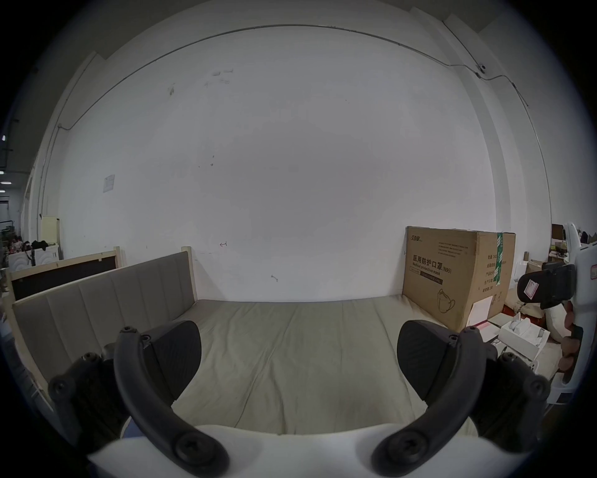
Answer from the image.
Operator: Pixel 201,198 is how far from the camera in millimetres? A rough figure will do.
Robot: 1061 millimeters
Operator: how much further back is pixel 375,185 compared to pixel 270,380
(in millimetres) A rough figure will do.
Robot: 602 millimeters
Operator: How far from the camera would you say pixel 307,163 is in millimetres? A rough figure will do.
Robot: 1048 millimeters
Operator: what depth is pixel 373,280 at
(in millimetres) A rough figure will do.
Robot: 1123 millimeters
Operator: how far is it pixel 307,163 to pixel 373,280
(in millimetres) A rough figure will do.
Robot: 889 millimeters
